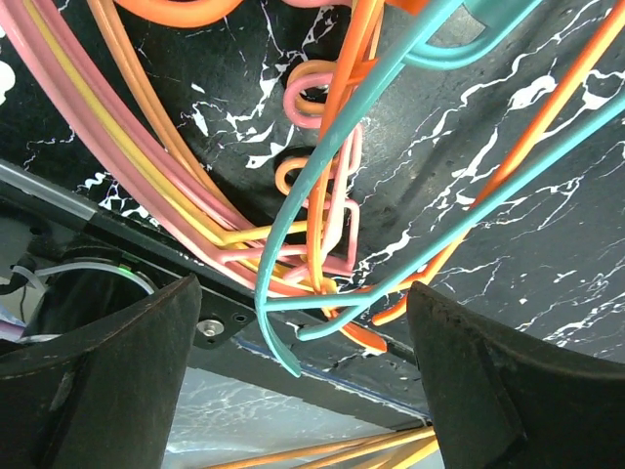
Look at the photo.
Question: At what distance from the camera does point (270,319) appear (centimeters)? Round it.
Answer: Somewhere near 30 centimeters.

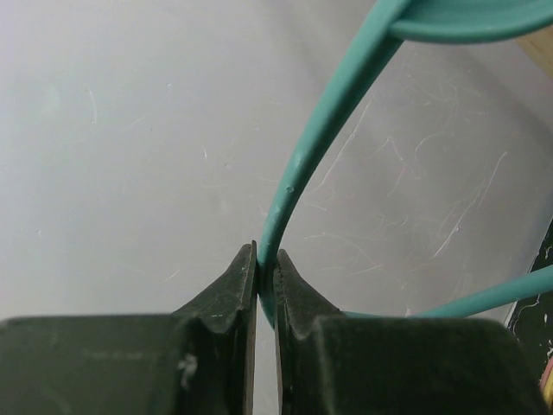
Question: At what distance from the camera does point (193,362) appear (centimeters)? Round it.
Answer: Somewhere near 4 centimeters.

